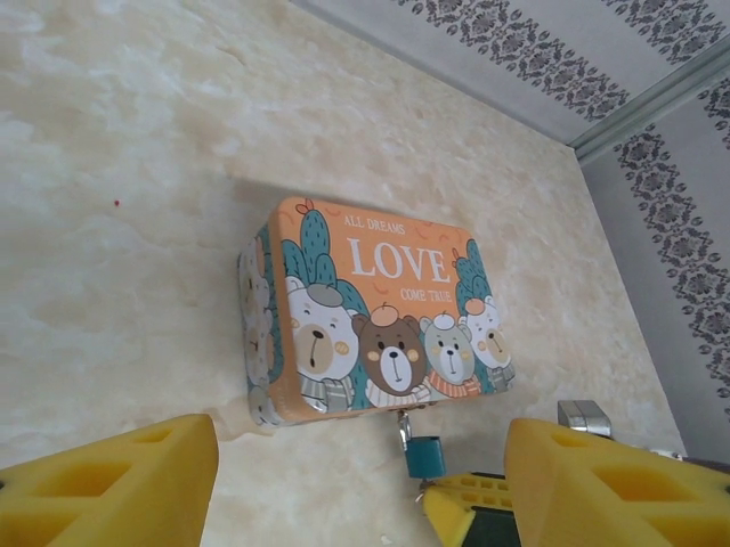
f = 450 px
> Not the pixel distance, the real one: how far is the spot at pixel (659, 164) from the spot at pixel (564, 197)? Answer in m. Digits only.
0.191
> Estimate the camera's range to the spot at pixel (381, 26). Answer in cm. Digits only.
55.6
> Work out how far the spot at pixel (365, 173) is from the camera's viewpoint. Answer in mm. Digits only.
431
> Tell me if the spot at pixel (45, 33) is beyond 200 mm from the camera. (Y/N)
Y
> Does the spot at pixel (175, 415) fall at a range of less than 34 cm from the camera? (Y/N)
Y
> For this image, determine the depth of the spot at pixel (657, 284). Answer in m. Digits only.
0.682
